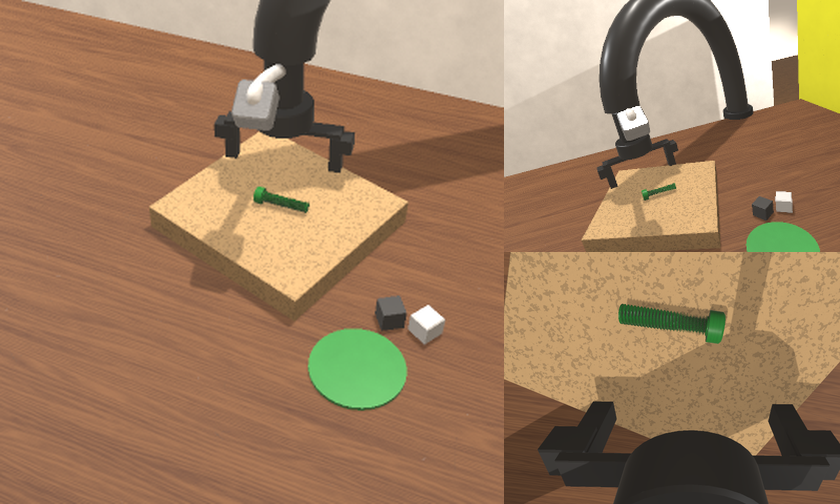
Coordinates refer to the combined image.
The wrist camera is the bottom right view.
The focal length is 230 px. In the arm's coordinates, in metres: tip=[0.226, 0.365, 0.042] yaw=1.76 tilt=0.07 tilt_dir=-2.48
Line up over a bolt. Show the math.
Bolt: at (675, 321)
Where the gripper would land: (693, 399)
Gap right in the image ≈ -0.011 m
Gap up in the image ≈ 0.060 m
Image right, in the arm's axes = (cos(yaw), sin(yaw)) = (cos(1.76), sin(1.76)) = (-0.188, 0.982)
Image up, in the arm's axes = (-sin(yaw), cos(yaw)) = (-0.982, -0.188)
Move = gap right × image right + gap up × image up = -0.011 × (-0.188, 0.982) + 0.060 × (-0.982, -0.188) = (-0.057, -0.022) m
New position = tip + move = (0.226, 0.365) + (-0.057, -0.022) = (0.169, 0.343) m
Distance to move = √((-0.057)² + (-0.022)²) = 0.061 m
Lined up before the move (within 0.02 m)? 0.061 ≥ 0.02, so no
